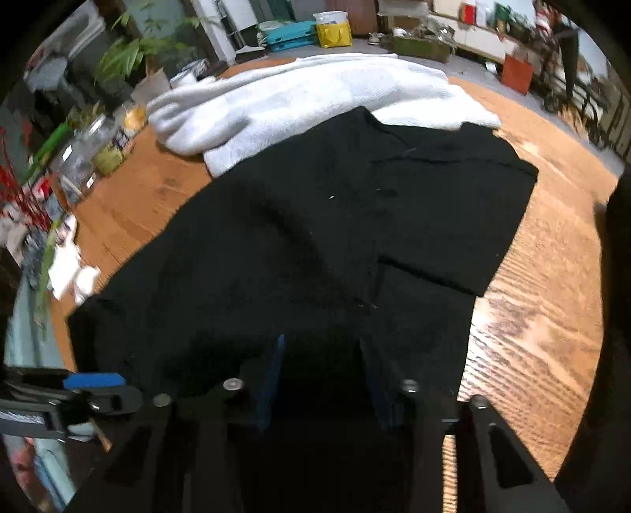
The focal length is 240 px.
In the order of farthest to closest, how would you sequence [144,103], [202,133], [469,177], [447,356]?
[144,103] > [202,133] > [469,177] > [447,356]

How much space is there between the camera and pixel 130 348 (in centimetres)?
14.8

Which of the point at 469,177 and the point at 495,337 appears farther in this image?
the point at 469,177

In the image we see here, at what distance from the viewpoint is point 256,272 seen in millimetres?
156

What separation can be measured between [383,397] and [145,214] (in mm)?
296

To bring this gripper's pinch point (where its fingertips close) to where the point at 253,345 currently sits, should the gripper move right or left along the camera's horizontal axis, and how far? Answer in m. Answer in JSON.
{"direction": "left", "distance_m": 0.037}

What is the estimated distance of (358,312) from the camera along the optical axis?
13.6 cm

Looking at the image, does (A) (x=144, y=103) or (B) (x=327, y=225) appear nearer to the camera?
(B) (x=327, y=225)

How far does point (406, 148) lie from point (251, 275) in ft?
0.533

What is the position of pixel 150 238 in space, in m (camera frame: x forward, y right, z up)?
(0.211, -0.173, 0.036)

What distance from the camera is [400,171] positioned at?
17.2 cm

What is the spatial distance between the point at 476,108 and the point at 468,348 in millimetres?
270

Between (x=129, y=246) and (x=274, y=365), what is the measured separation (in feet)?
0.794

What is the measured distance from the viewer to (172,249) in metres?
0.169

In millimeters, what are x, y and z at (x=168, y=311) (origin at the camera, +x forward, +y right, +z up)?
(155, -109, -28)

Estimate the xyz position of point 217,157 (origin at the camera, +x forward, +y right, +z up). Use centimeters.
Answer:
(21.5, -10.0, 11.8)

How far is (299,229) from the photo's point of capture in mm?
155

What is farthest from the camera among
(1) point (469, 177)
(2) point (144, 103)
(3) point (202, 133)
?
(2) point (144, 103)

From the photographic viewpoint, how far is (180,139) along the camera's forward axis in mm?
246

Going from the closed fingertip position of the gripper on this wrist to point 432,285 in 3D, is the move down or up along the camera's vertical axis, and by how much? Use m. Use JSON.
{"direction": "up", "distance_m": 0.028}

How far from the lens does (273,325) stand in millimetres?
137

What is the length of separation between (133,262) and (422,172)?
0.261 metres

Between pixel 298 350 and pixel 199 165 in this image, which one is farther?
pixel 199 165

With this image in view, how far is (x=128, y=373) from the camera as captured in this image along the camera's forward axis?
13.9cm

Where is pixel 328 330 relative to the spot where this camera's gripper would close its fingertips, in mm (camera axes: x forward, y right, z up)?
(3, 6, 5)

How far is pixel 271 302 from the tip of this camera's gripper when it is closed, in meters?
0.037

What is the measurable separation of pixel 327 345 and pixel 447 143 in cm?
19.9
